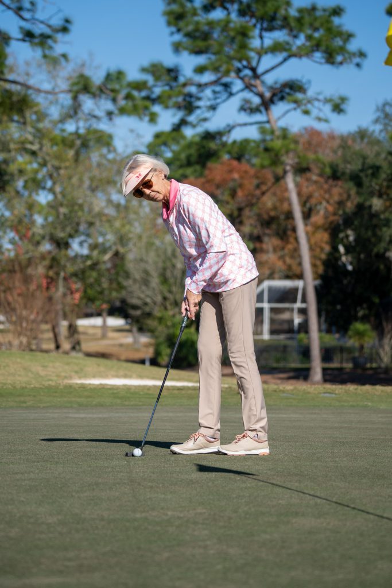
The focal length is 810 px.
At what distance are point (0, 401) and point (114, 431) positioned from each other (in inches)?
194

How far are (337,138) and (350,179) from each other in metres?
22.3

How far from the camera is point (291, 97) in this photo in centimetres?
2372

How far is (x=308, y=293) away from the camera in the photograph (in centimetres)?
2531

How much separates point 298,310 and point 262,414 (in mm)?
37816

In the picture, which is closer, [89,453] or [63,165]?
[89,453]

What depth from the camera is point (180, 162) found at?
1021 inches

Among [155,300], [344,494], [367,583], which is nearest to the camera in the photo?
[367,583]

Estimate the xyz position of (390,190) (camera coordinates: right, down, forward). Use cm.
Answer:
(668, -354, 2792)

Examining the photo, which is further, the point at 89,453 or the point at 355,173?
the point at 355,173

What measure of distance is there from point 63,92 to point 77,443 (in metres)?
15.0

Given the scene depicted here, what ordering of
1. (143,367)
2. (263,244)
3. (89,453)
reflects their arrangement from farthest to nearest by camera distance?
(263,244), (143,367), (89,453)

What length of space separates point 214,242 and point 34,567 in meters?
2.85

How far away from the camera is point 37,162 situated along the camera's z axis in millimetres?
29797

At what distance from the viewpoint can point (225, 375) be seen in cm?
2944

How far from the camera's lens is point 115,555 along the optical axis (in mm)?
2578

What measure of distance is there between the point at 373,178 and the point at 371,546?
2617 cm

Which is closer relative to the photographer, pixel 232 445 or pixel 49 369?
pixel 232 445

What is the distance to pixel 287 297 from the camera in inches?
1674

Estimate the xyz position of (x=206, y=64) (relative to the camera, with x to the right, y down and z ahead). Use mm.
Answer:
(312, -6559, 23266)

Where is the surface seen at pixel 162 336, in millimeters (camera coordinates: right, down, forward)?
(-1425, 1799, 34219)

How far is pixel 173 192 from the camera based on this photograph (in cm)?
508

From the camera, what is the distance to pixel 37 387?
576 inches
